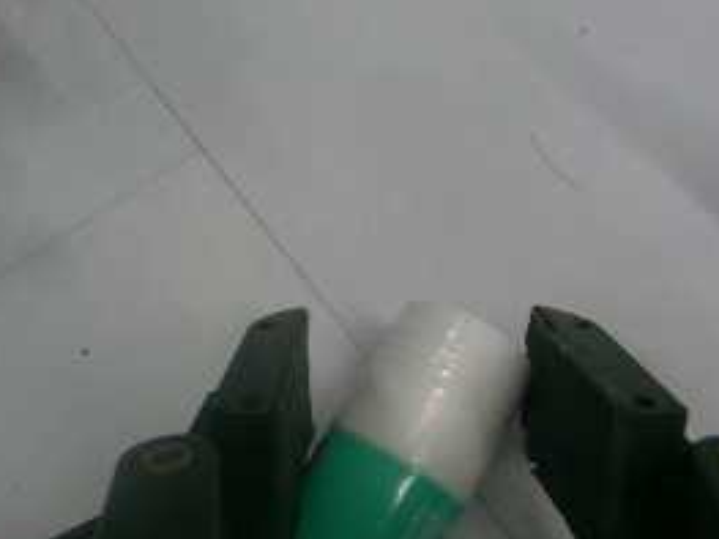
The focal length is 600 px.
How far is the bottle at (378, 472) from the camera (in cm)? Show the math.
Real size ≈ 2.2 cm
Edges: (324, 442), (456, 515)
Apparent size = √((456 - 324)² + (515 - 442)²) = 151 px
Distance from the camera = focal length · real size / apparent size = 600 · 2.2 / 151 = 8.7 cm
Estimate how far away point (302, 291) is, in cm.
12.1
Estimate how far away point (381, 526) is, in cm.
8.2
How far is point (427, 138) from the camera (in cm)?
13.2
